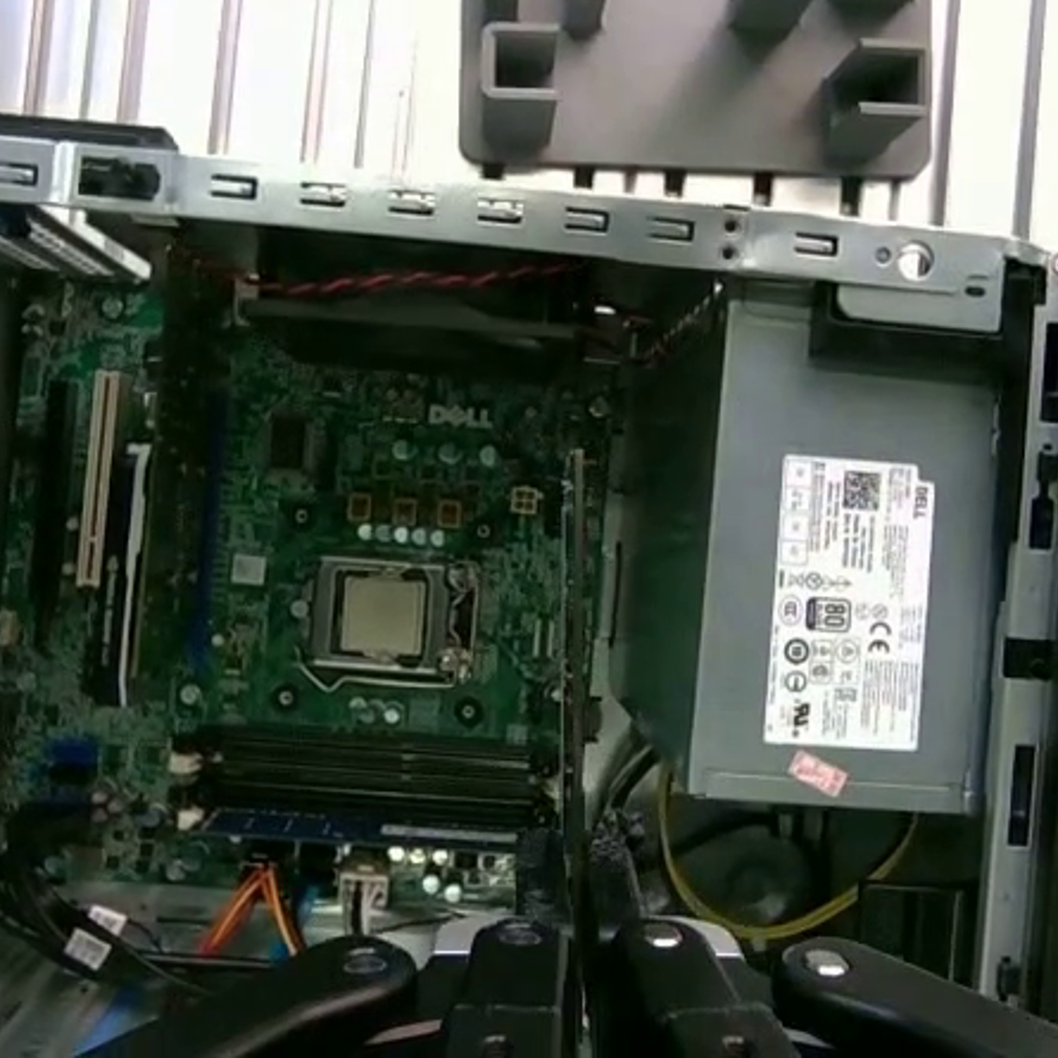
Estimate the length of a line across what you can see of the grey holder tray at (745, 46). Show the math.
True size ≈ 18.9 cm
Opposite edges: (462, 47), (928, 47)
Size in the image = 928 - 462 = 466 px
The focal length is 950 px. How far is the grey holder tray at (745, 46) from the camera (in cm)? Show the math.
Distance from the camera = focal length × true size / size in the image = 950 × 18.9 / 466 = 38.5 cm
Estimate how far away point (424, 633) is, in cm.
38.4
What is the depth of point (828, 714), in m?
0.25
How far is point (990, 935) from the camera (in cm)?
24.6
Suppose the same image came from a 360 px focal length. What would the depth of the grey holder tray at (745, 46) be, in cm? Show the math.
Distance from the camera = focal length × true size / size in the image = 360 × 18.9 / 466 = 14.6 cm
